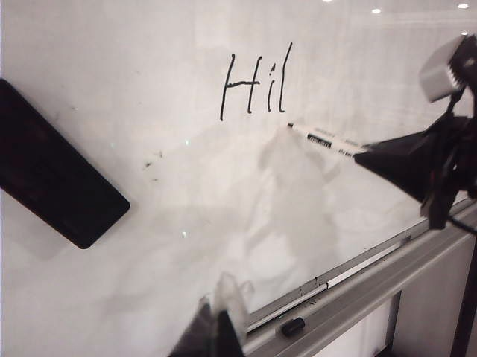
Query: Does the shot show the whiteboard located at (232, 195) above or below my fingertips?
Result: above
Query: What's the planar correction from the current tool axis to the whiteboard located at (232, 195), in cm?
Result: 0.6 centimetres left; 11.4 centimetres down
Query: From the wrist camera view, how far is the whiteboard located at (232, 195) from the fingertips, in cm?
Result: 27.3 centimetres
